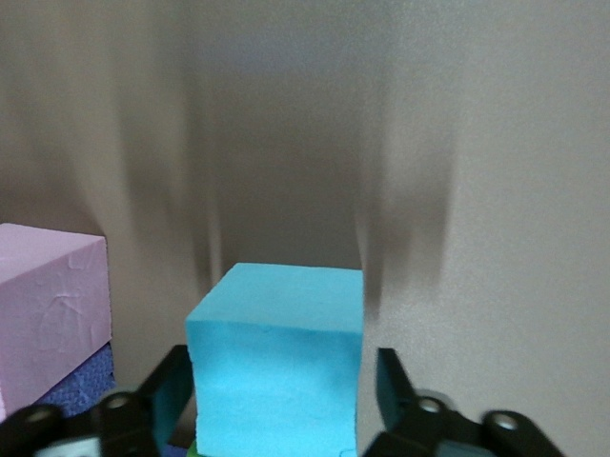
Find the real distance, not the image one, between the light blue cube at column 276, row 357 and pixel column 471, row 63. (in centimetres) 13
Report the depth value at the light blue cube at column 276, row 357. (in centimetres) 12
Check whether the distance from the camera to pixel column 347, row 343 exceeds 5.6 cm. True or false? true
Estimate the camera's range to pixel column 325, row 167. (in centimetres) 16
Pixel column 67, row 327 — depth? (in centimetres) 17
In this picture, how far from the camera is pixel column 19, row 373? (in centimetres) 15
